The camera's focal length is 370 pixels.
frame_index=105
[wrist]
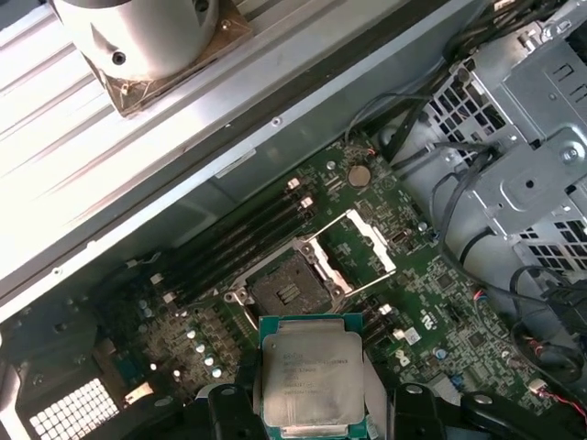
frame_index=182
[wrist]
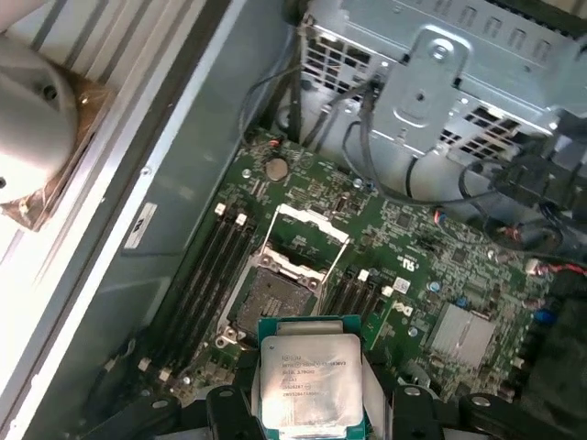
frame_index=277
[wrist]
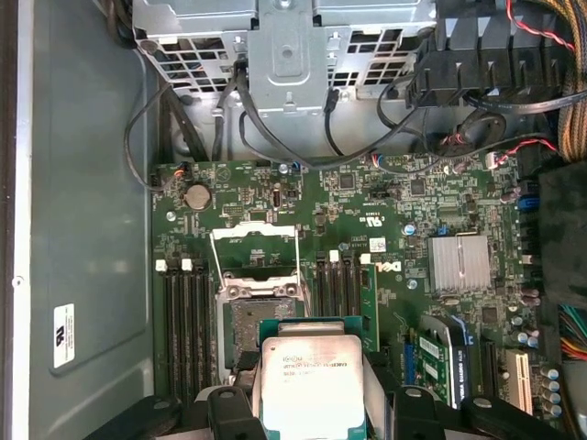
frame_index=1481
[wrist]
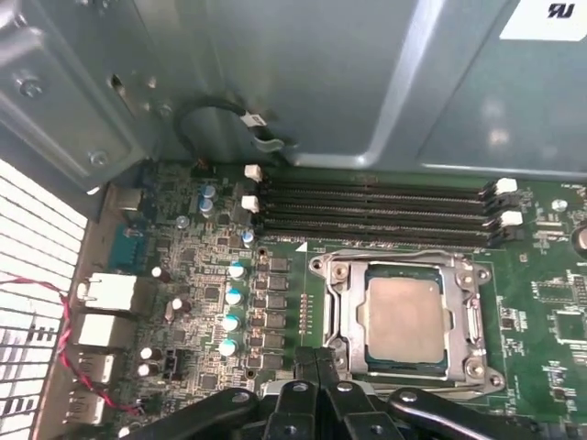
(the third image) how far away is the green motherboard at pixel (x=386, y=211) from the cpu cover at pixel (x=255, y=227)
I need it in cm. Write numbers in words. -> eleven centimetres
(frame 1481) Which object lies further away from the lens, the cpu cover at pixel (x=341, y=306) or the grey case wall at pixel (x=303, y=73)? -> the cpu cover
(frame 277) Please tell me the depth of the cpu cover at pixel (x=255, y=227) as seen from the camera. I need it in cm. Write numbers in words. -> thirty centimetres
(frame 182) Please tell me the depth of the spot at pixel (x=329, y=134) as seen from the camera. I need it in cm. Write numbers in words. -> thirty-five centimetres
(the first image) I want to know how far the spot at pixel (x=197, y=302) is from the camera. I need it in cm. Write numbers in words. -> thirty-three centimetres
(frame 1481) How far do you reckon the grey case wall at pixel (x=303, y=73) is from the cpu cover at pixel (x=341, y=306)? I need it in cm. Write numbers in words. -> twelve centimetres
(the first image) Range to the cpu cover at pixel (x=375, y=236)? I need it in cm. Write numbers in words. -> thirty-two centimetres
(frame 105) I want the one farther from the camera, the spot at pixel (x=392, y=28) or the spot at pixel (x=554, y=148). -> the spot at pixel (x=554, y=148)
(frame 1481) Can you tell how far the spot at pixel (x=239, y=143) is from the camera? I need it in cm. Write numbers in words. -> twenty-one centimetres
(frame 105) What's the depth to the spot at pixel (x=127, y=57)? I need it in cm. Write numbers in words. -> thirty-four centimetres
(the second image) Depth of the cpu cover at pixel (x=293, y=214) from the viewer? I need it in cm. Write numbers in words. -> thirty-three centimetres
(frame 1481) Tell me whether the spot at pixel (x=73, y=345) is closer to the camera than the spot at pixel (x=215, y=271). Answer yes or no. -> yes
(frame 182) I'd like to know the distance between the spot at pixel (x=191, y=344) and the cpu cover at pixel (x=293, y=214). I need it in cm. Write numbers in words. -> fifteen centimetres
